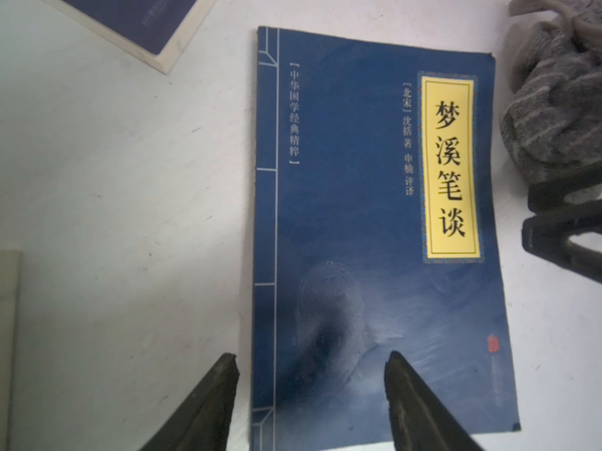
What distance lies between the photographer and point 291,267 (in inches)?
5.12

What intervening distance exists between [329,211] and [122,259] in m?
0.098

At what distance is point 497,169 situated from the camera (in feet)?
0.512

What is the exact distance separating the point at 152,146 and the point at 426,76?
0.158m

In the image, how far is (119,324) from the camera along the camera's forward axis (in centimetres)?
11.5

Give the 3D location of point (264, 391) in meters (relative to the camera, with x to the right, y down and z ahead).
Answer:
(-0.017, 0.074, 0.124)

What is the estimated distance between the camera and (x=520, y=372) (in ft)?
0.491

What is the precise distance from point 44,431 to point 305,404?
106mm

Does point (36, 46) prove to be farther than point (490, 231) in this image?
No

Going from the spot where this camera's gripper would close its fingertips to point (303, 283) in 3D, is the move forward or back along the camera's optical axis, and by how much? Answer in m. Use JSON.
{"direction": "forward", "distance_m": 0.035}

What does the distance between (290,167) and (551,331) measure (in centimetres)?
19.4

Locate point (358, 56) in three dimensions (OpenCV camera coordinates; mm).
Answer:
(34, -92, 144)

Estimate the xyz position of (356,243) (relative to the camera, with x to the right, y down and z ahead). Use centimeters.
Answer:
(3.0, 0.9, 13.5)

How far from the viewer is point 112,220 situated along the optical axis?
118mm

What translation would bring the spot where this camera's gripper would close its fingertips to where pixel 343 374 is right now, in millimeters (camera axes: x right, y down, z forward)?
(17, 23, 36)

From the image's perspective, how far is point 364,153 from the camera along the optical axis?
5.46 inches

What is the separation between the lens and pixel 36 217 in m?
0.113

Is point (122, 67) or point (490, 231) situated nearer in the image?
point (122, 67)

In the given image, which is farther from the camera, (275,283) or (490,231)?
(490,231)

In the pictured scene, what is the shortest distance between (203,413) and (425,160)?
0.488 ft

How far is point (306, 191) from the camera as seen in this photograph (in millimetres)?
133

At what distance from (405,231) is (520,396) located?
0.400 feet

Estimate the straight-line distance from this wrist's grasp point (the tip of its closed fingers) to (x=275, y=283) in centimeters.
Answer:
4.3

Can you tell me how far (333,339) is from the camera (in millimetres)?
131

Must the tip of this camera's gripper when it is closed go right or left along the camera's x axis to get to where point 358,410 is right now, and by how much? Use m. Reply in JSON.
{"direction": "right", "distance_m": 0.025}
